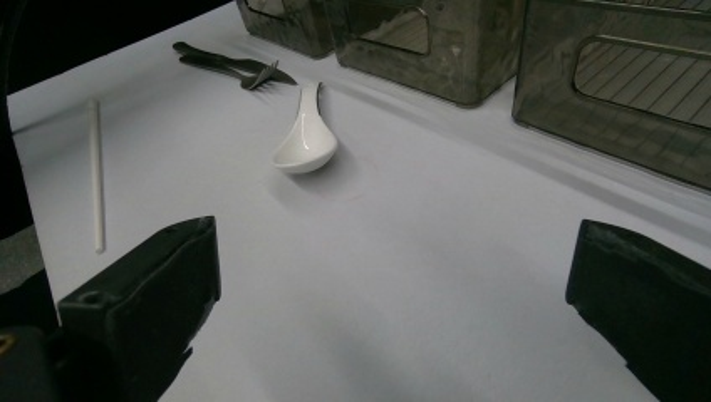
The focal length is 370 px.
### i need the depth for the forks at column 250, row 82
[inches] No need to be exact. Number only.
13

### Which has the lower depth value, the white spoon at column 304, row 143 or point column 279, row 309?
point column 279, row 309

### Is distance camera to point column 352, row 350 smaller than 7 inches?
yep

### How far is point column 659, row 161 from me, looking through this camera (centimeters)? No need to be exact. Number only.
18

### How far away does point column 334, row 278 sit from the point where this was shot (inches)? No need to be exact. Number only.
7

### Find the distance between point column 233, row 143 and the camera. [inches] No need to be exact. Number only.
11

